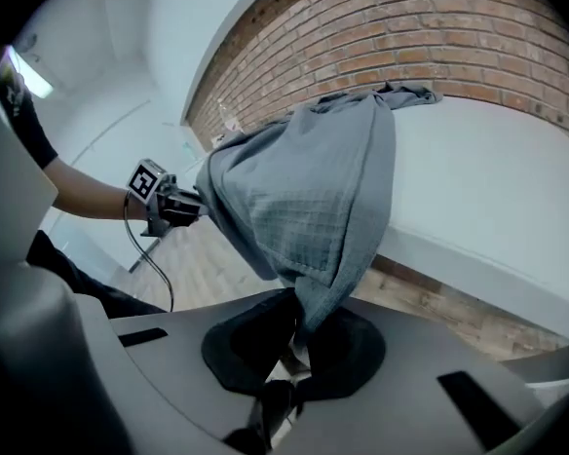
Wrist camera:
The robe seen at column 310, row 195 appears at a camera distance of 7.3 centimetres.
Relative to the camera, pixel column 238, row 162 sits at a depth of 18.8 centimetres.
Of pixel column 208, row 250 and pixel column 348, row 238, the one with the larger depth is pixel column 208, row 250.
